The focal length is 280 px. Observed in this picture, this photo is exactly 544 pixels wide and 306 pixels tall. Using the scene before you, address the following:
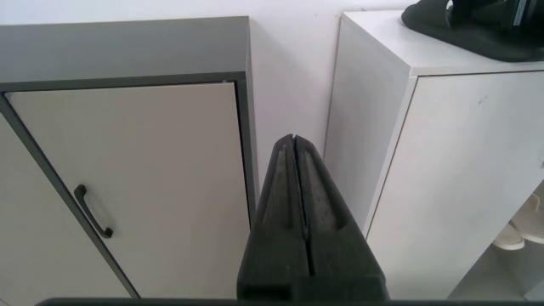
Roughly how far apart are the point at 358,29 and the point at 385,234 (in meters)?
0.361

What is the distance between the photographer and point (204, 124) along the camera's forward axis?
34.8 centimetres

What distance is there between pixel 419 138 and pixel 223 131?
0.859 ft

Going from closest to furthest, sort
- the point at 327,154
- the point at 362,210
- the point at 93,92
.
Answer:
the point at 93,92, the point at 362,210, the point at 327,154

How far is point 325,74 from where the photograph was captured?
23.73 inches

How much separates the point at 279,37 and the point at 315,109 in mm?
184

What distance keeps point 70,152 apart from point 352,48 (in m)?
0.462

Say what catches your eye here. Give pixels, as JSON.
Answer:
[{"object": "dark grey cabinet", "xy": [127, 52]}]

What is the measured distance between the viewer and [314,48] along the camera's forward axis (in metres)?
0.568

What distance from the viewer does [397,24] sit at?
1.482 ft

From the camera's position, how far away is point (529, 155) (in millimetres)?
406

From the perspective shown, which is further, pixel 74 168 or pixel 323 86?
pixel 323 86

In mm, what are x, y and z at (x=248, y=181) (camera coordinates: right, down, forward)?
(-33, 36, 413)

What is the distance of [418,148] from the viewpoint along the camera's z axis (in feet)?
1.261

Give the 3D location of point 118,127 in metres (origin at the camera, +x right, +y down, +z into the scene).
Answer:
(-0.187, -0.037, 0.341)

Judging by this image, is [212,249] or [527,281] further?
[527,281]

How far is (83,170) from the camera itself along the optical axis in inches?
14.79

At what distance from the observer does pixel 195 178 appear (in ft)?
1.308
